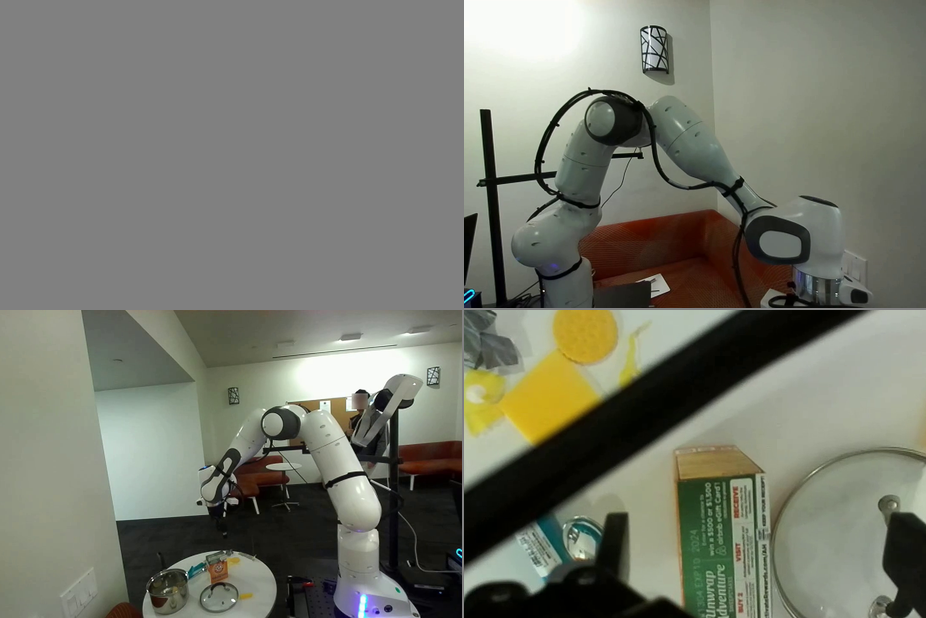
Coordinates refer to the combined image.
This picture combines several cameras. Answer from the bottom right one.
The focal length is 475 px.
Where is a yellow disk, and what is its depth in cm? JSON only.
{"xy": [584, 329], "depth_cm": 35.4}
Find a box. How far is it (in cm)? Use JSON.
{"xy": [722, 547], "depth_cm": 26.3}
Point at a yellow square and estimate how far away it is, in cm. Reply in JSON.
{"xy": [554, 394], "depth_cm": 36.4}
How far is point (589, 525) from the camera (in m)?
0.366
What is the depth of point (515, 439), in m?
0.376
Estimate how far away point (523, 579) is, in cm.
39.9
